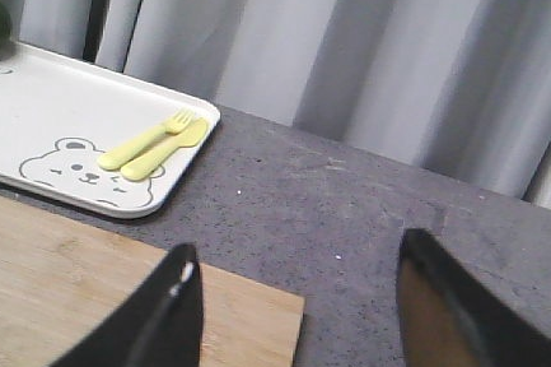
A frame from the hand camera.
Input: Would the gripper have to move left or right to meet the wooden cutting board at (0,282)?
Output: Left
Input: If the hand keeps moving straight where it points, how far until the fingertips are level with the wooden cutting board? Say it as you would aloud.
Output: Twenty-three centimetres
